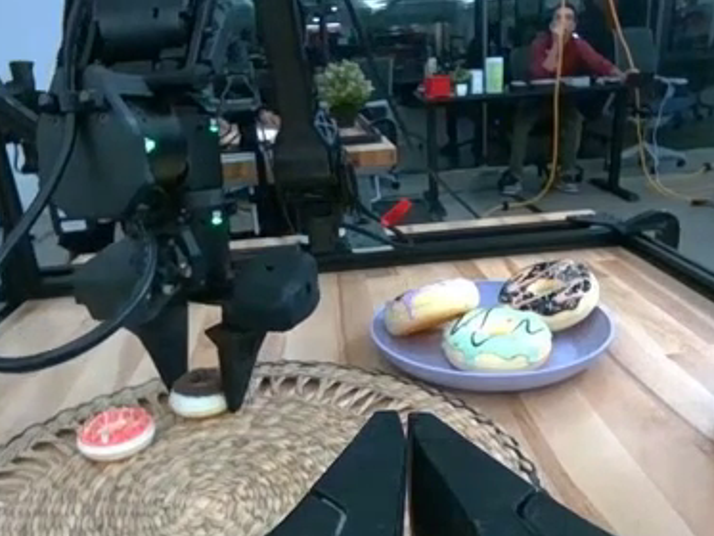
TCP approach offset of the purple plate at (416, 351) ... 38.5 centimeters.
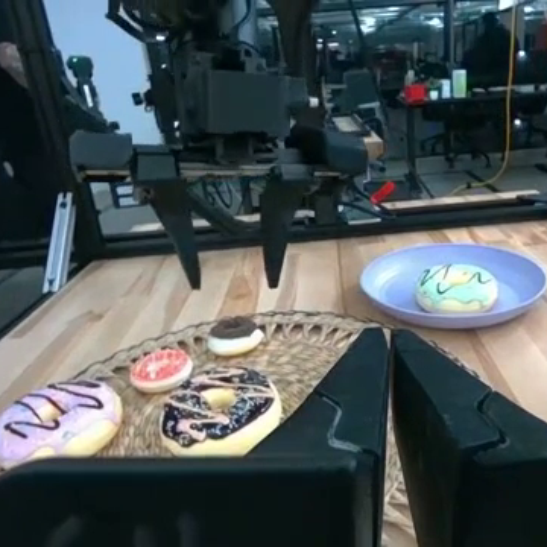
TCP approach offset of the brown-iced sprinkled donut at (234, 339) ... 29.4 centimeters.
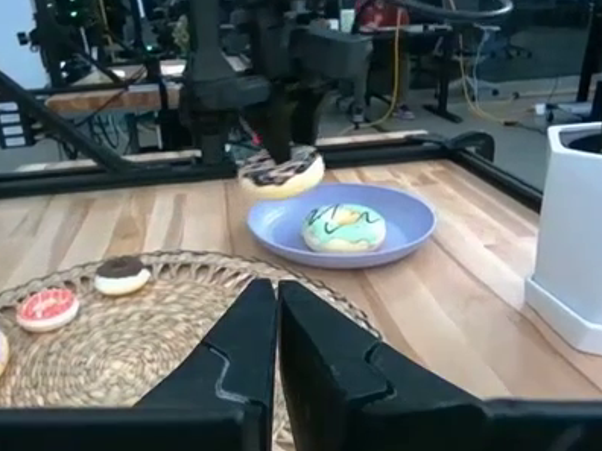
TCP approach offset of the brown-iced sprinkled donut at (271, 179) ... 34.4 centimeters.
